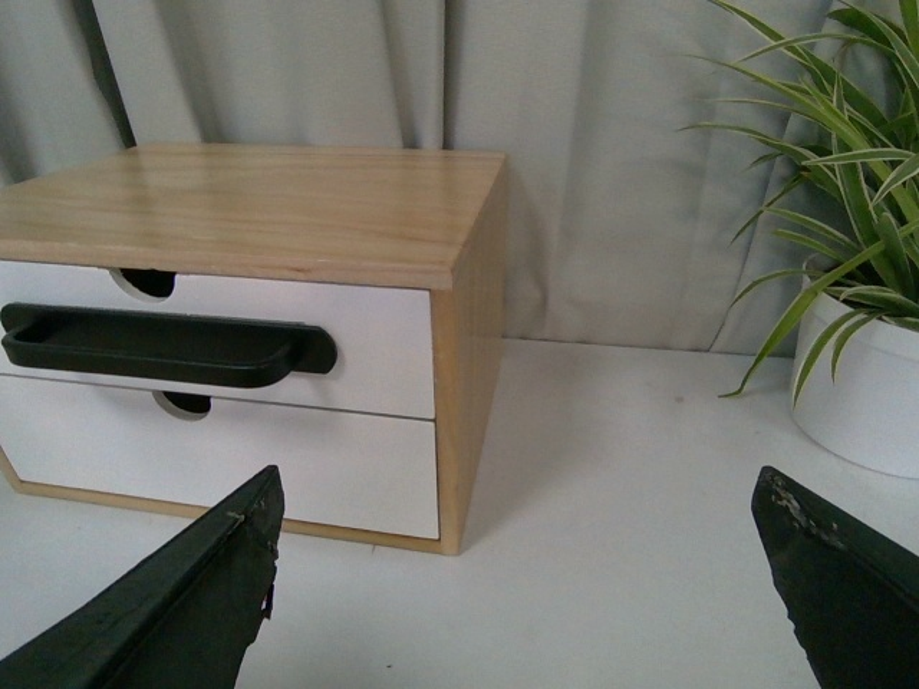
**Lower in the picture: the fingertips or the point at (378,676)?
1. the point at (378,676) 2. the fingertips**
1

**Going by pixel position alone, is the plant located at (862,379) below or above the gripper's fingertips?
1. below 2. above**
2

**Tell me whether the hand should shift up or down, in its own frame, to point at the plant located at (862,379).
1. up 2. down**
2

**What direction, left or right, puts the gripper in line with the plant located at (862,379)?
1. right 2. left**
1

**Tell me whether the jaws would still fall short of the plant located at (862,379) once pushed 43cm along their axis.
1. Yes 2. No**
2

